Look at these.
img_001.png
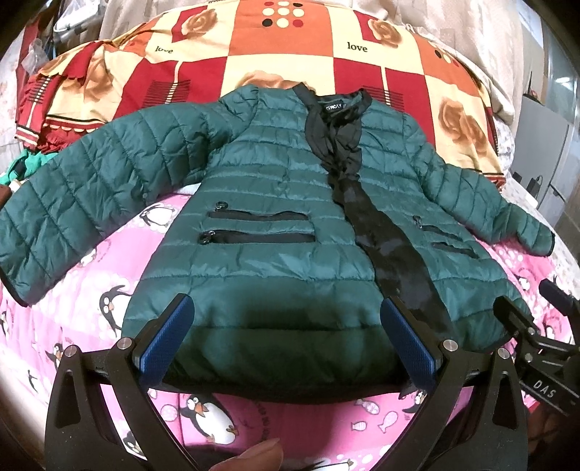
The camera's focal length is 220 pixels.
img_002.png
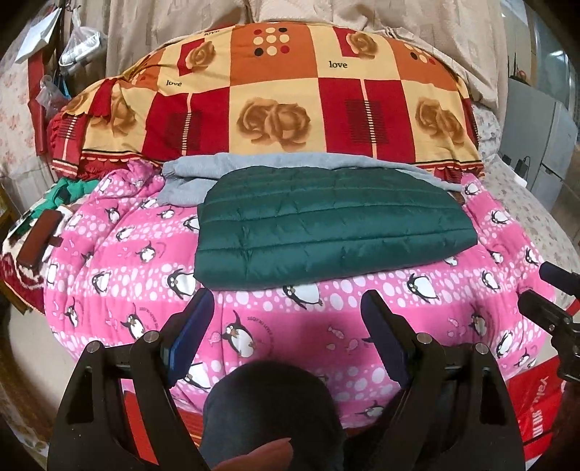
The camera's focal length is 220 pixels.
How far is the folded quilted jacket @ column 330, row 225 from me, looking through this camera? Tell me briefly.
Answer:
Approximately 0.283 m.
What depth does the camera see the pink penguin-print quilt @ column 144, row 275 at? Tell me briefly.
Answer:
0.308 m.
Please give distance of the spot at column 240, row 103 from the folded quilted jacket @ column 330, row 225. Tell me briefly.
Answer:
Close to 0.505 m.
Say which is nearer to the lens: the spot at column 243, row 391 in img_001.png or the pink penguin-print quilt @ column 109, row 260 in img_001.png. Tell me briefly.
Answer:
The spot at column 243, row 391 in img_001.png is the nearer one.
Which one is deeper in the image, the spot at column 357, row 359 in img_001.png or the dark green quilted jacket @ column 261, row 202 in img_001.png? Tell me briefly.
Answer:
That would be the dark green quilted jacket @ column 261, row 202 in img_001.png.
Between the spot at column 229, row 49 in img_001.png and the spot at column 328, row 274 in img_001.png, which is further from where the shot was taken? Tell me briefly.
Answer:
Looks like the spot at column 229, row 49 in img_001.png.
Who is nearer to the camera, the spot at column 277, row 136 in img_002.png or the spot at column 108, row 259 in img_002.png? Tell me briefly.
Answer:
It's the spot at column 108, row 259 in img_002.png.
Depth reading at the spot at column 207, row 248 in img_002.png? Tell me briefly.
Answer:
Around 0.273 m.
